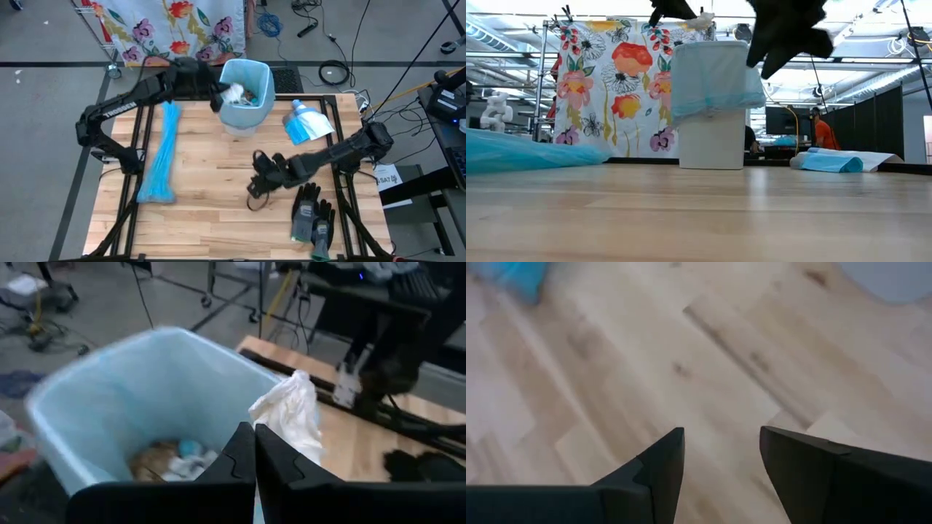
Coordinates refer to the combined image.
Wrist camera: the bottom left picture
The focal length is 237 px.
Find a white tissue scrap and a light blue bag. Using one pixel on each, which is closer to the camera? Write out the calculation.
White tissue scrap: at (292, 410), depth ≈ 12.9 cm
Light blue bag: at (145, 386), depth ≈ 30.0 cm
Depths: 12.9 < 30.0
Closer: white tissue scrap
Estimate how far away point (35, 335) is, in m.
1.96
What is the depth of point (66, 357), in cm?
183.1
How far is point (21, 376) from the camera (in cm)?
166.7
